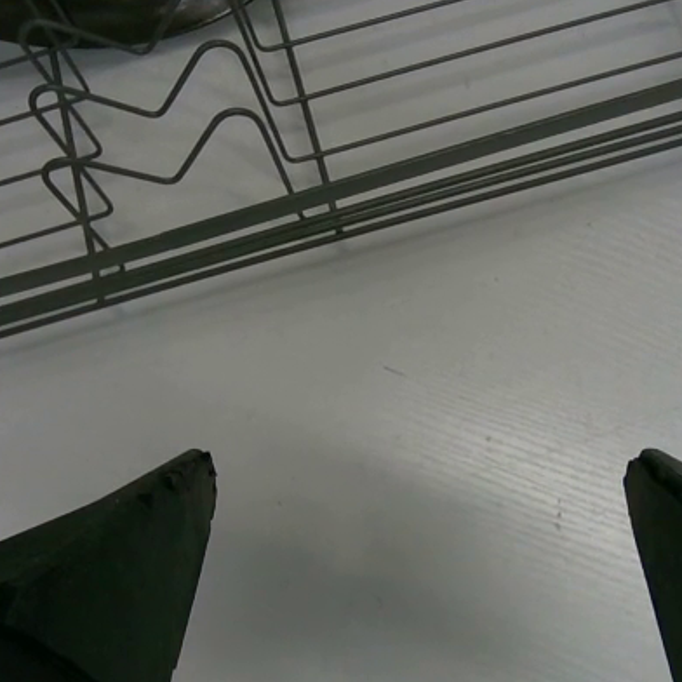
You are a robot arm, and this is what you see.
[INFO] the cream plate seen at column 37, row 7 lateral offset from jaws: Left: 6.5 inches.
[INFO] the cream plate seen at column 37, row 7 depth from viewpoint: 11.6 inches.
